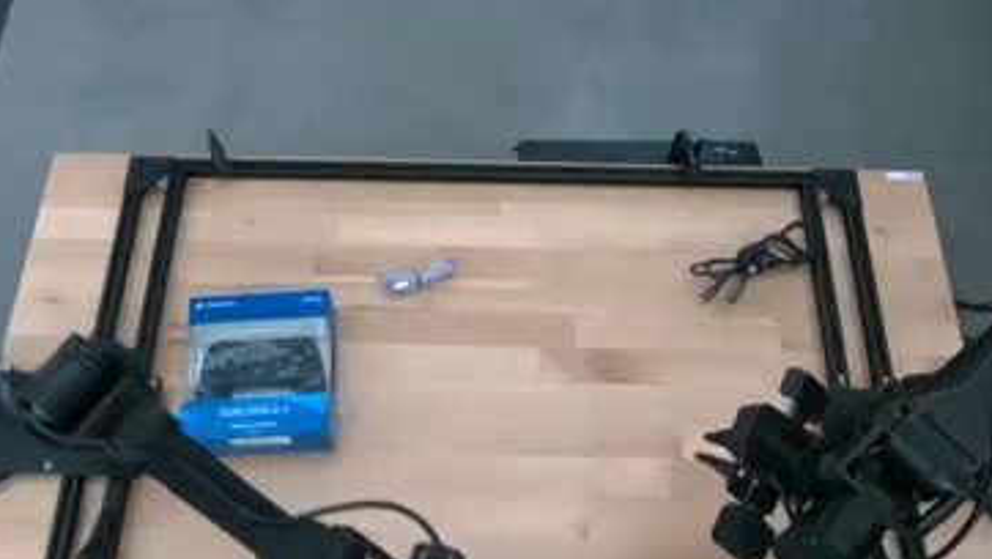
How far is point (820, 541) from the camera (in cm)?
66.0
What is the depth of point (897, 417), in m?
0.666
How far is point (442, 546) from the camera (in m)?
0.867
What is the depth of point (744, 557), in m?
0.773
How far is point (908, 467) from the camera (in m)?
0.656
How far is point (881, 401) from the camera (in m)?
0.928
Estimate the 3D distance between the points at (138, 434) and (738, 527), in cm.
50.5
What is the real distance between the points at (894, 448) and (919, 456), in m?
0.017
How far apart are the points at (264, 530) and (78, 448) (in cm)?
15.3
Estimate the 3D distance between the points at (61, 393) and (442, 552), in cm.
38.7
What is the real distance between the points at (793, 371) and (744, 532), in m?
0.160
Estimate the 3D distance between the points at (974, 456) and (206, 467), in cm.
57.4
